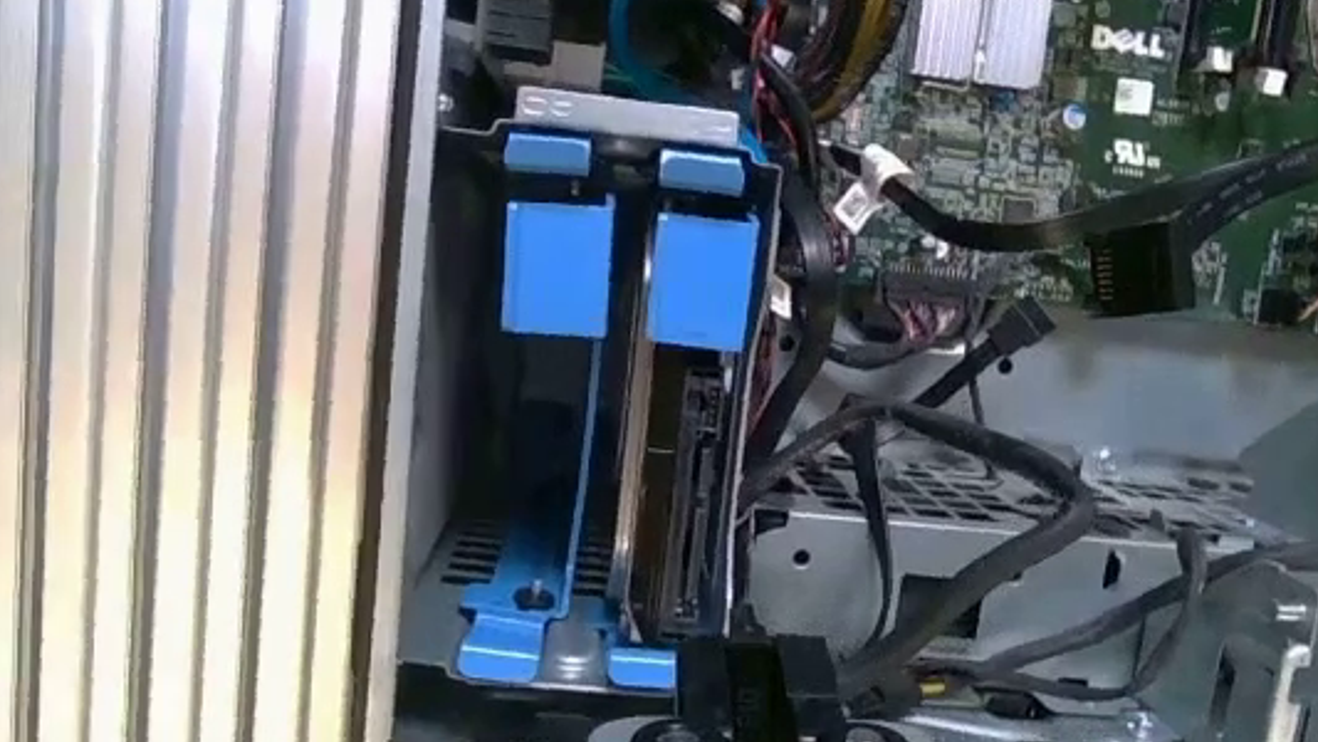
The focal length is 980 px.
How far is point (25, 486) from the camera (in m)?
0.343
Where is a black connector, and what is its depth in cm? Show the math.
Position in the image: (1143, 273)
Edge pixels: (1137, 226), (1150, 312)
Apparent size = sqrt((1150 - 1137)^2 + (312 - 226)^2) = 87 px
Real size ≈ 1.3 cm
Depth = focal length * real size / apparent size = 980 * 1.3 / 87 = 14.6 cm
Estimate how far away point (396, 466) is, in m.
0.185
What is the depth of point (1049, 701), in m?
0.260
